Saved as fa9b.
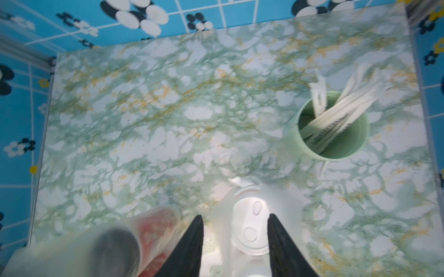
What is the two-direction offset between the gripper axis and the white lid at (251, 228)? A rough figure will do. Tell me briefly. Roughly 27mm to the right and 107mm down.
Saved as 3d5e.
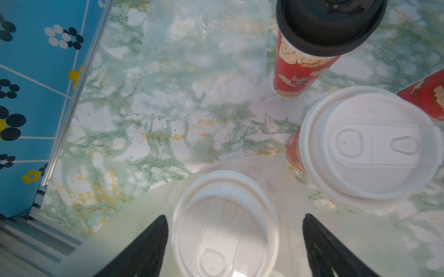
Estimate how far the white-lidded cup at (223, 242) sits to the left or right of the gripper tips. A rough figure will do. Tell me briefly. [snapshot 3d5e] I'd say 6mm to the left.
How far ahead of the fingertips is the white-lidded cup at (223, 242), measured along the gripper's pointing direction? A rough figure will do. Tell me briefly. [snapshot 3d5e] I'd say 7mm.
